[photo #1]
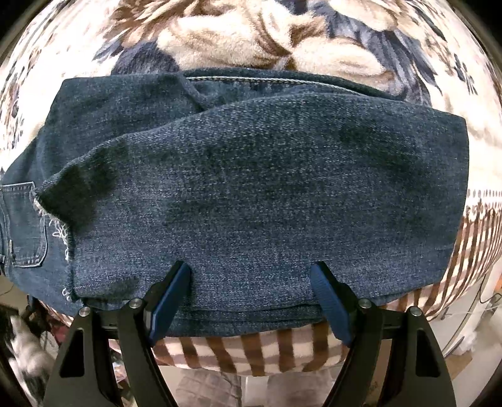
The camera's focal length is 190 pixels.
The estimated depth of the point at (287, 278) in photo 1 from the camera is 10 centimeters.
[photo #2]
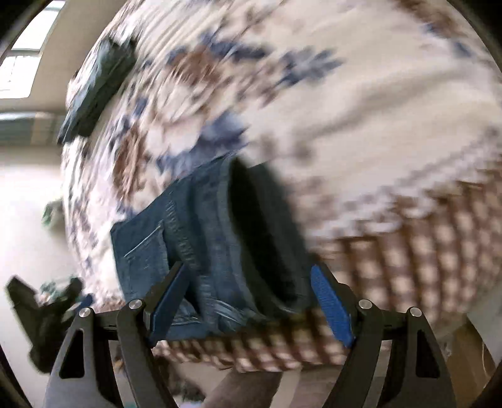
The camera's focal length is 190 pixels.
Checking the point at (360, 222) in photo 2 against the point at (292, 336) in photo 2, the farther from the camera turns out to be the point at (292, 336) in photo 2.
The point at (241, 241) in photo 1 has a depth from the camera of 10 centimeters.
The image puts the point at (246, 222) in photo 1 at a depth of 10 centimeters.
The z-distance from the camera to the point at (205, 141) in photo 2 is 23 centimeters.
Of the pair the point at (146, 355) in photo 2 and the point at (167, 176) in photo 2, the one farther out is the point at (167, 176) in photo 2.
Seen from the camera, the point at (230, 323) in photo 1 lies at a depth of 10 centimeters.
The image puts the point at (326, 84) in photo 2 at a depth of 16 centimeters.
